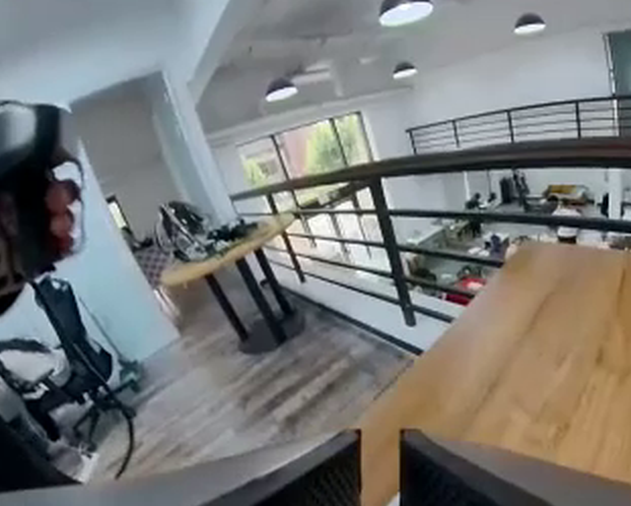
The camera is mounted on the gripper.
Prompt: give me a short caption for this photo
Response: a gripper's view over a wooden table on a mezzanine overlooking a busy workspace.

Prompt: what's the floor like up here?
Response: it's a greyish-brown floor with a wood plank look.

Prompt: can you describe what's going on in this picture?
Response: it's a tilted view from an upper level of a bright indoor space, with a wooden tabletop close by on the right and a rounded wooden table with cluttered gear on it further back. past the metal bars you can see a busy lower floor with people and lots of stuff around. something dark and blurry, maybe a gloved hand or a device, is at the left edge.

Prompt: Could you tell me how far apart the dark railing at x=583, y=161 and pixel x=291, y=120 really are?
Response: approx. 17.4ft

